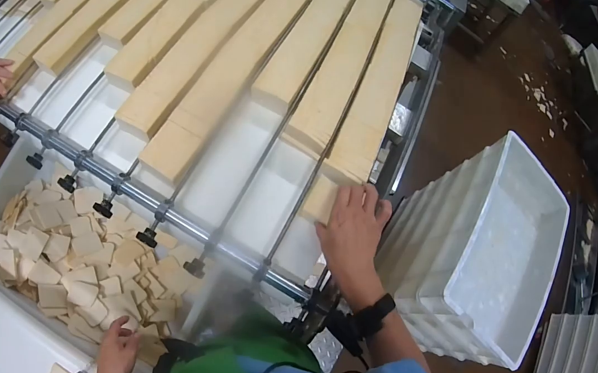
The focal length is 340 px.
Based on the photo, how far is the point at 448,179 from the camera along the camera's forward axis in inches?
53.86

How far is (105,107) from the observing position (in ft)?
1.954

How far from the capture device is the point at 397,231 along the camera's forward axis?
4.979ft

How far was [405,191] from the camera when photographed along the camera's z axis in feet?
6.066

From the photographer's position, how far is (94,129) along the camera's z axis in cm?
57.4

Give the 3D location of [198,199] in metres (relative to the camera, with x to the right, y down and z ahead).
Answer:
(-0.169, 0.021, 0.557)

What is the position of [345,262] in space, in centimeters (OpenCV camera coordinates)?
(6.7, 10.4, 46.7)

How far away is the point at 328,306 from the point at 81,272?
1.963 ft

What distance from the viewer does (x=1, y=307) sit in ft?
1.484

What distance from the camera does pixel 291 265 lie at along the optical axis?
1.844 ft

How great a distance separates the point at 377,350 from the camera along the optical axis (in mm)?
417

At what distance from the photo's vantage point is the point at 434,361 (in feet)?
6.269

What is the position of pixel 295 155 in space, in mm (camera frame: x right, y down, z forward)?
(-5, -58, 639)
